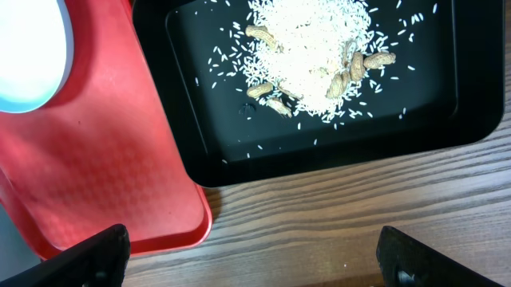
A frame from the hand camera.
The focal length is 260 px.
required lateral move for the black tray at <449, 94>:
Right.
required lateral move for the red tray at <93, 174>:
Left.
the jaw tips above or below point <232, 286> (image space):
Above.
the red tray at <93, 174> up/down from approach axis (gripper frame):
10.2 cm down.
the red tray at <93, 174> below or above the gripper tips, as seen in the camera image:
Above.
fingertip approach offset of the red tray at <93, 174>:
20.8 cm.
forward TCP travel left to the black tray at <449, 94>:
15.6 cm.
